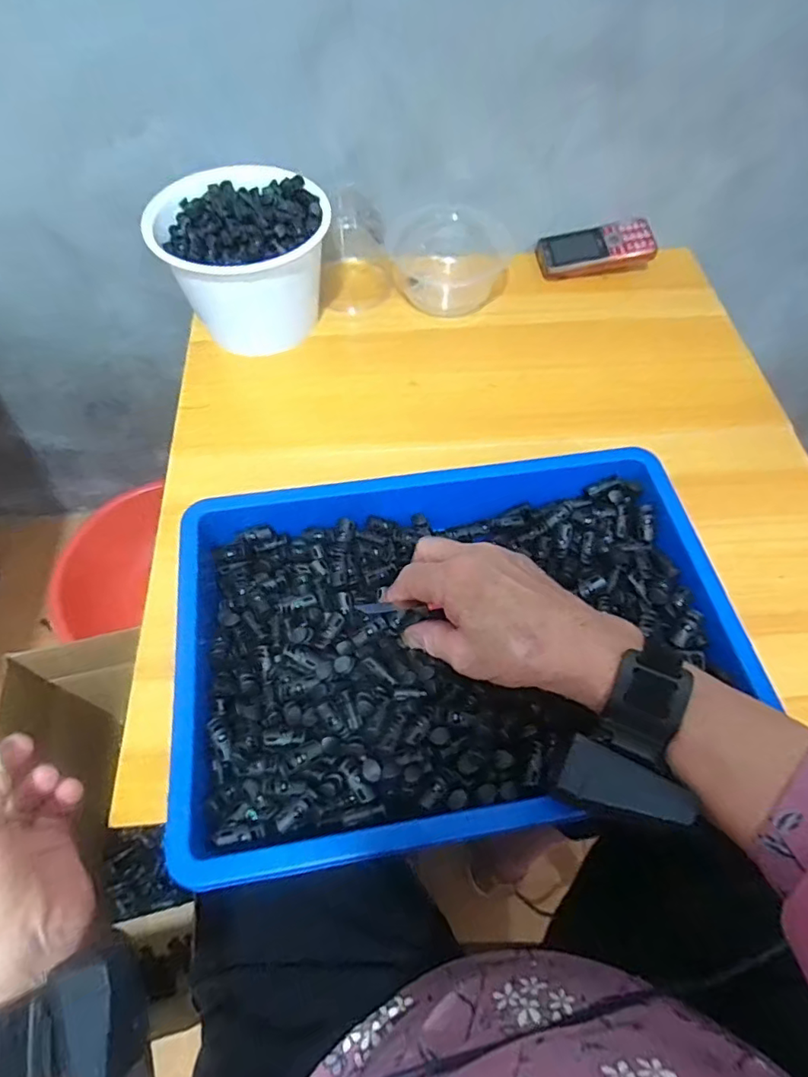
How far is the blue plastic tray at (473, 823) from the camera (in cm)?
40.2
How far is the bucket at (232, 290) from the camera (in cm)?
57.4
